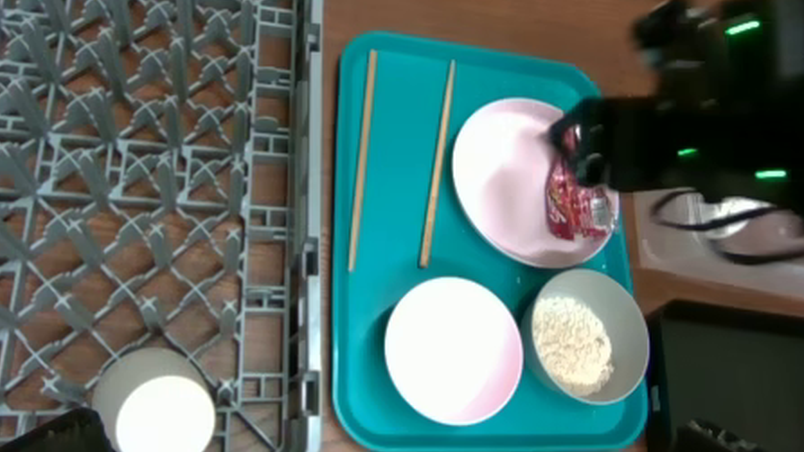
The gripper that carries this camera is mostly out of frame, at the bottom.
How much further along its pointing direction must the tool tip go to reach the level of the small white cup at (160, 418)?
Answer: That'd be 18.9 cm.
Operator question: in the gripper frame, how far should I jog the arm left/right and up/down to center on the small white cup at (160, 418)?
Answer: The gripper should go 13.5 cm to the left and 17.7 cm down.
